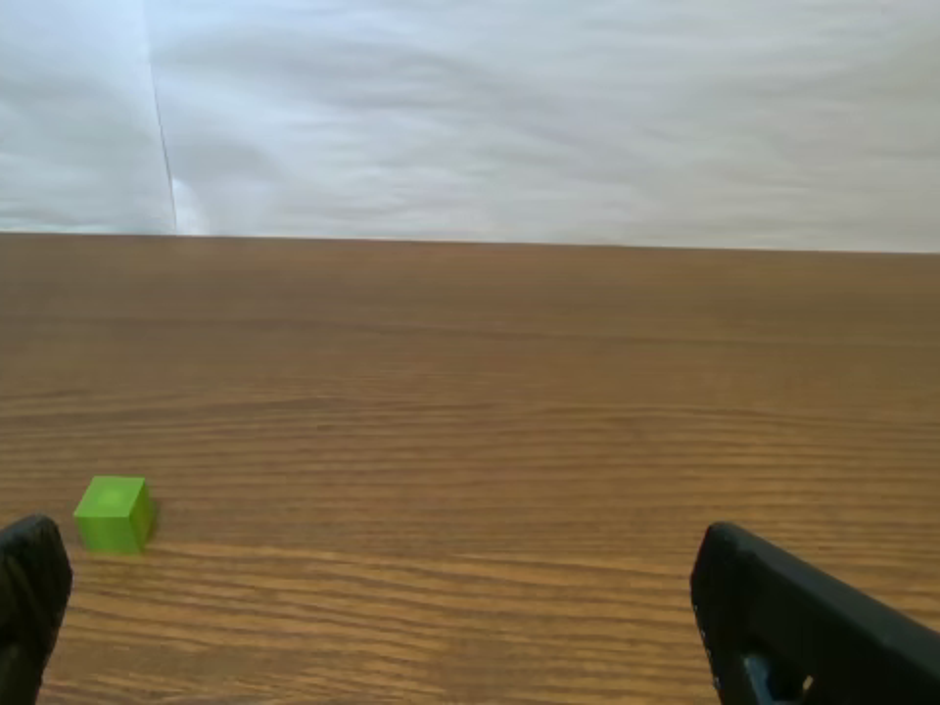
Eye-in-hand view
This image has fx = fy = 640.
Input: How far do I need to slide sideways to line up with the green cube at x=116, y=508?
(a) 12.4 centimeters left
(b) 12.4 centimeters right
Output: a
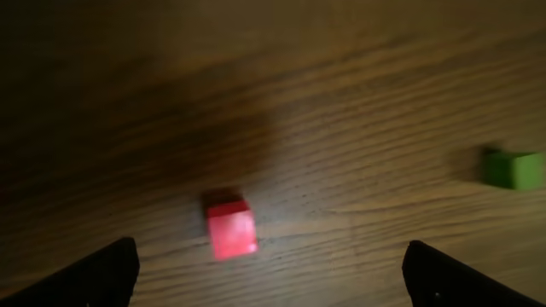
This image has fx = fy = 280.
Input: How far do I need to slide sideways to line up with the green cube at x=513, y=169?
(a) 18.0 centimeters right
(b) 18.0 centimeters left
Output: a
